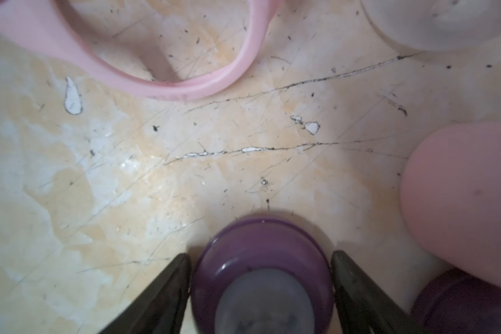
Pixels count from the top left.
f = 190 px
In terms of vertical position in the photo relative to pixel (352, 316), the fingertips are further up.
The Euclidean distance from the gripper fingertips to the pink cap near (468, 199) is 9cm.
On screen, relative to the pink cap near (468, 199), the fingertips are lower.
